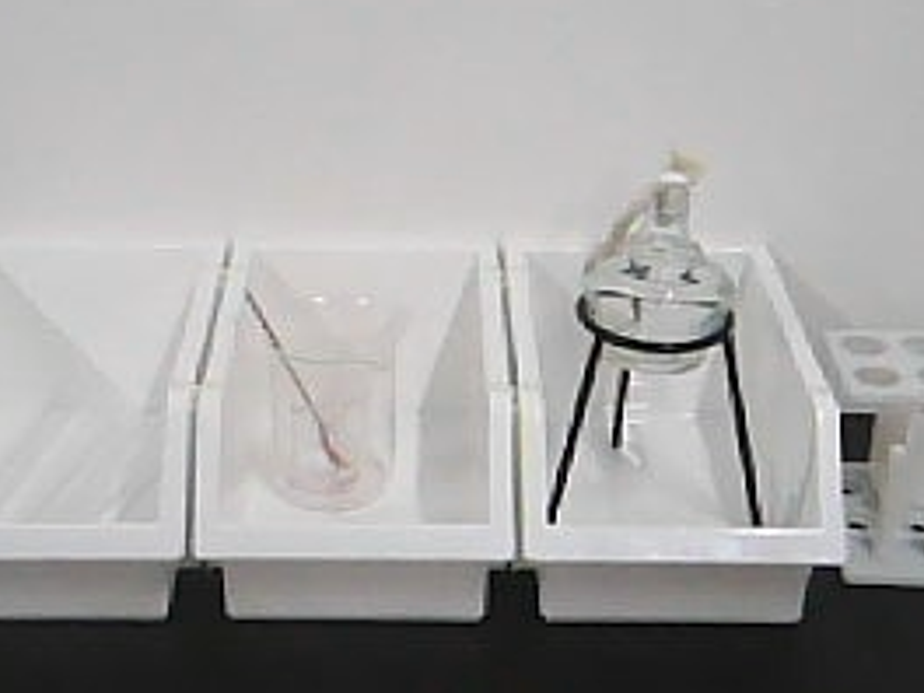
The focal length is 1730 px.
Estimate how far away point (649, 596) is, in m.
0.846
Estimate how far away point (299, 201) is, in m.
0.998
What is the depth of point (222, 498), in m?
0.963
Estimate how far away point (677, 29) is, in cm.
94.9
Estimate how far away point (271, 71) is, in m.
0.968
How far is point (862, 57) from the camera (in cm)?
95.4
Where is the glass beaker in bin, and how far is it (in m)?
(330, 348), 1.015 m
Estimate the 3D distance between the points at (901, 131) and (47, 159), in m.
0.484
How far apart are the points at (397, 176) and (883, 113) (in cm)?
27.5
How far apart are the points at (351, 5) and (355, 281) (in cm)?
16.1
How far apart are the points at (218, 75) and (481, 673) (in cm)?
36.0
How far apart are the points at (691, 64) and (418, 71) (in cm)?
15.1
